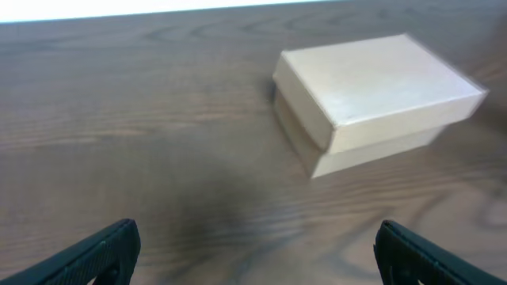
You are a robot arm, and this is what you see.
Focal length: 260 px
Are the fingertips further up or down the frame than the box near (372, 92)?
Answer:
Down.
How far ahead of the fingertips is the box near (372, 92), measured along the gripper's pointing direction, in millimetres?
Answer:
203 mm.
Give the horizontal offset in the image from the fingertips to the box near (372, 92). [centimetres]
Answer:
12.7 cm to the right.
